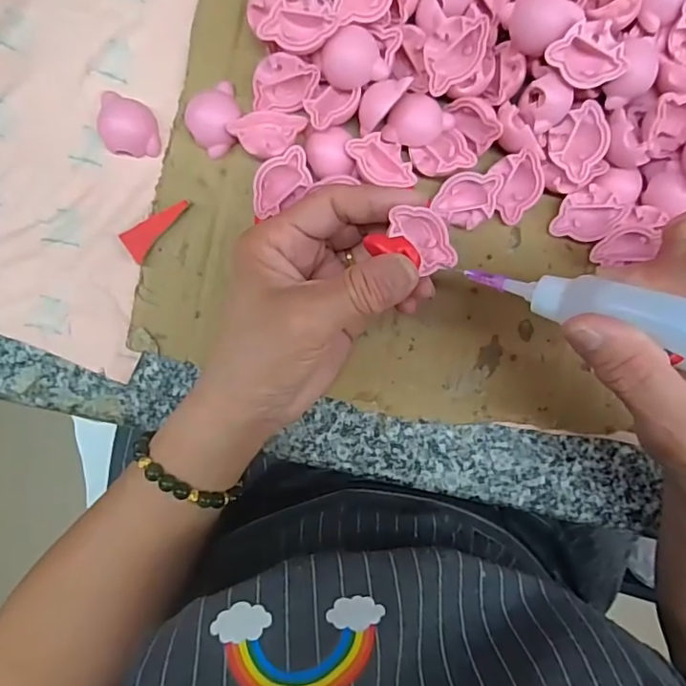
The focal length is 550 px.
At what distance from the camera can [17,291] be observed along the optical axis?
0.28 meters

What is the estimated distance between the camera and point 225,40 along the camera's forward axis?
0.28 m

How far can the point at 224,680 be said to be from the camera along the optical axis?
0.669ft

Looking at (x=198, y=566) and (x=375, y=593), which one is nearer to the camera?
(x=375, y=593)

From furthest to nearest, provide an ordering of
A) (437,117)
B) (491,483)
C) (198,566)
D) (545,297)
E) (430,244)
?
(198,566) > (491,483) > (437,117) > (430,244) > (545,297)

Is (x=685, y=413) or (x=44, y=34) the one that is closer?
(x=685, y=413)

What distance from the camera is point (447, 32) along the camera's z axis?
0.831ft

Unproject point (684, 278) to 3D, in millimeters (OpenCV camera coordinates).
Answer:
(115, -22, 185)

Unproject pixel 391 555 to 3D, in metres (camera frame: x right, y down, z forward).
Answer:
(0.022, 0.097, 0.250)

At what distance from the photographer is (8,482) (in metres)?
1.35

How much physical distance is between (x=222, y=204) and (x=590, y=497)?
0.873 feet

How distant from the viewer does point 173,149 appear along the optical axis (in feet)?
0.93

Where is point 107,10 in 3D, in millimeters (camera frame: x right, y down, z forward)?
(-121, -171, 282)

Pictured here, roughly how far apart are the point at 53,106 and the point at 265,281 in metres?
0.15

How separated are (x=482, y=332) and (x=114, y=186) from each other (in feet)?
0.69

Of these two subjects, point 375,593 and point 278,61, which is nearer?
point 375,593

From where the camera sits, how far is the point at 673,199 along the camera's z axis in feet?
0.94

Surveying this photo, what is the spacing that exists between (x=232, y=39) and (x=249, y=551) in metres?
0.30

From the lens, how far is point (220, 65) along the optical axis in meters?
0.28

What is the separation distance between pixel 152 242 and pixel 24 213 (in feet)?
0.23

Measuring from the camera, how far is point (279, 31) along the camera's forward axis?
26.1cm

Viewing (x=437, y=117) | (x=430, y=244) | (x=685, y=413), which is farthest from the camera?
(x=437, y=117)

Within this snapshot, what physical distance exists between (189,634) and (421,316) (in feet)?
0.61
